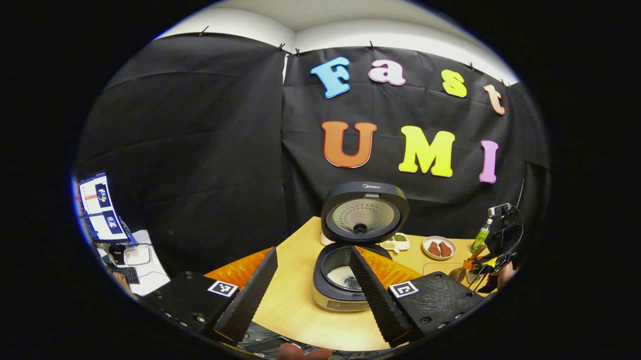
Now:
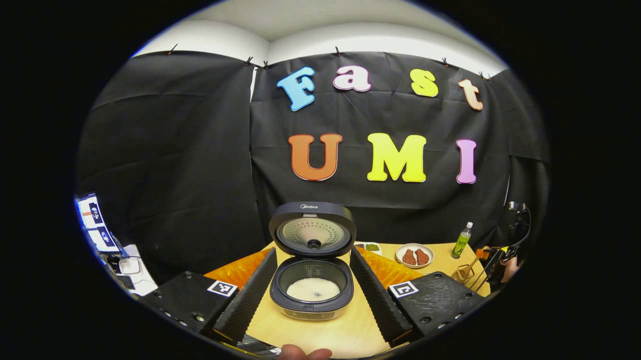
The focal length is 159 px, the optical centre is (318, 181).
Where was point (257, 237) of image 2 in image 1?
[281, 225]
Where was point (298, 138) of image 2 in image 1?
[332, 124]
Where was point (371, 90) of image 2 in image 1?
[405, 84]
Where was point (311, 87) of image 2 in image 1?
[346, 76]
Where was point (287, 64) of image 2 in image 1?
[320, 53]
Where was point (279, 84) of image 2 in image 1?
[313, 71]
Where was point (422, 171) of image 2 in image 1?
[449, 166]
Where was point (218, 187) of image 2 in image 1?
[245, 170]
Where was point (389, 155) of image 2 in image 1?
[421, 148]
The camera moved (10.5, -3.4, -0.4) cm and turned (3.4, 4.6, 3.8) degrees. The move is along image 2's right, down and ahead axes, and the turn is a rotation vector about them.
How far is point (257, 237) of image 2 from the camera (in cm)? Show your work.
Same point in image 1: (281, 225)
Lens distortion: too large to triangulate
Estimated depth ≈ 98.8 cm
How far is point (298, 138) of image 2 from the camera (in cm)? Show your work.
Same point in image 1: (332, 124)
Lens distortion: too large to triangulate
Estimated depth ≈ 88.6 cm
